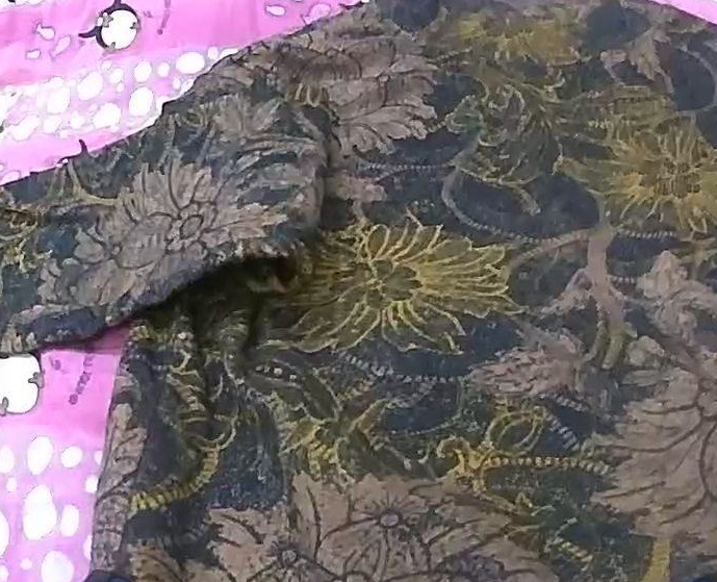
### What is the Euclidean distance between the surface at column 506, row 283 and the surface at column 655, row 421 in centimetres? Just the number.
8.4

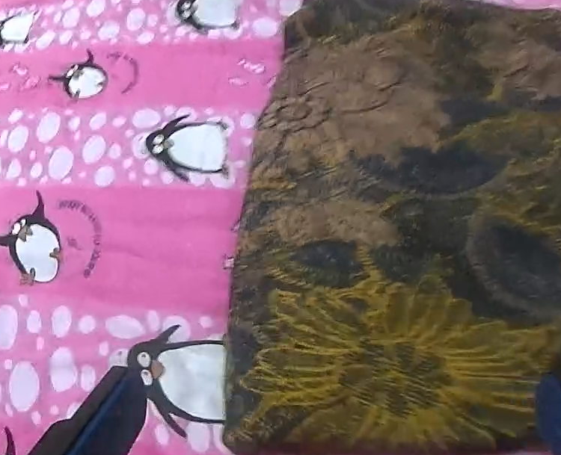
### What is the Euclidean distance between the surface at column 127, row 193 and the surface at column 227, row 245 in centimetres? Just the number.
6.9

